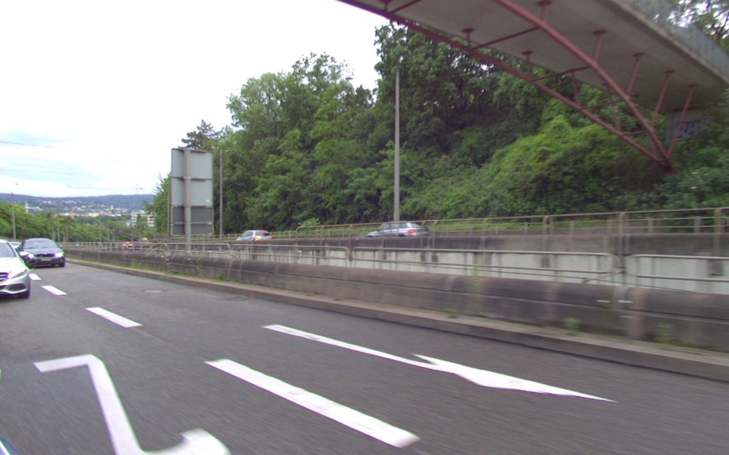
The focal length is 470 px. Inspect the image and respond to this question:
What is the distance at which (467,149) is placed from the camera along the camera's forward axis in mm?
36034

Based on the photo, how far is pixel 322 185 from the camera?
40.3 m

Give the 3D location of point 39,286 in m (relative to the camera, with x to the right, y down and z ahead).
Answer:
(-10.36, 1.82, 15.15)

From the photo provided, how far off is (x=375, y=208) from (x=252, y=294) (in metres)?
27.1

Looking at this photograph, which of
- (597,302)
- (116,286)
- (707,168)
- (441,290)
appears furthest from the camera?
(707,168)

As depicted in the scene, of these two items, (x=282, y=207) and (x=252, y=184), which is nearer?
(x=282, y=207)

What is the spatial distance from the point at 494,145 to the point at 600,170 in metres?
13.6

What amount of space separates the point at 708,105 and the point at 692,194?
20.7 feet

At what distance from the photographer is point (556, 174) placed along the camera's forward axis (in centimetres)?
2428

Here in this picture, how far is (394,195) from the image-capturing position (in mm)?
37424

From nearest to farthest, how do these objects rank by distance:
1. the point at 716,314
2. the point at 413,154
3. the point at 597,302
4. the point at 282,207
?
the point at 716,314 → the point at 597,302 → the point at 413,154 → the point at 282,207

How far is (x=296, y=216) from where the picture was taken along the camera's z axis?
45.1 m

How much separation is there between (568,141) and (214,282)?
2066 centimetres

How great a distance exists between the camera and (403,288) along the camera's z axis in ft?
27.3

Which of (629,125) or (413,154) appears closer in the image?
(629,125)

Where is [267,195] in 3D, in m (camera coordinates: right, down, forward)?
(-11.94, -3.90, 57.49)

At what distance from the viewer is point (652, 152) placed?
2250cm

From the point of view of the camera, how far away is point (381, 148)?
132ft

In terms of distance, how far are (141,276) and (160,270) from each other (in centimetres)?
77

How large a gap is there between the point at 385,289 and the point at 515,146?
2494 cm

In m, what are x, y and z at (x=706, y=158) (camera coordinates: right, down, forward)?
(15.82, -3.12, 21.15)

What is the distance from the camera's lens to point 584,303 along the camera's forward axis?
6.01 metres

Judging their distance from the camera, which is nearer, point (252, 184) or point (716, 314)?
point (716, 314)
